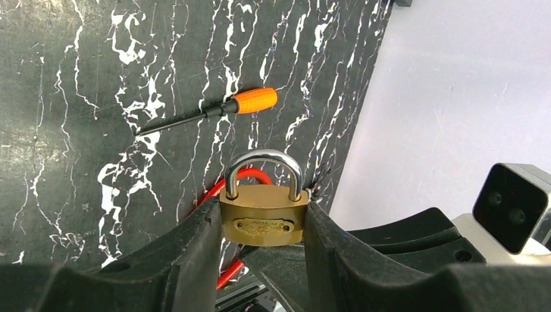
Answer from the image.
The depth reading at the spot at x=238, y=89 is 402 mm.
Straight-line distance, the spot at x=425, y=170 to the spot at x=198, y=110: 493 mm.
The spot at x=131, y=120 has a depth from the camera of 304 mm.
